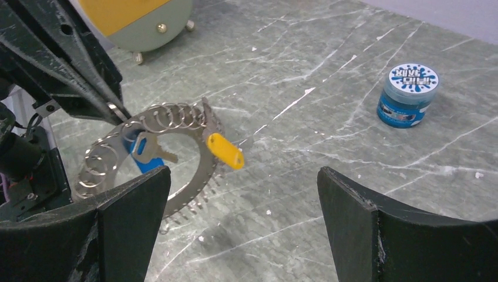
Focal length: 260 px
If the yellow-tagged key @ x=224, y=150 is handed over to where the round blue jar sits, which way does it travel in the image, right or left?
Right.
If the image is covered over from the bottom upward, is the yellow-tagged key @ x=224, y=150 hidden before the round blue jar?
Yes.
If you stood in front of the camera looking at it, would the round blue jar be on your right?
No.
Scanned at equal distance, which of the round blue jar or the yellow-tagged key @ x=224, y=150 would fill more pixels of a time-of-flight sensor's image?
The round blue jar.
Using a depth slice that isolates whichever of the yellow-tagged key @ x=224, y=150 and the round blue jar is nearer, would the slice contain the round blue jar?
No.
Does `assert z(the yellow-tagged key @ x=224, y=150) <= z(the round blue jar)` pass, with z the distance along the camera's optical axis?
Yes.
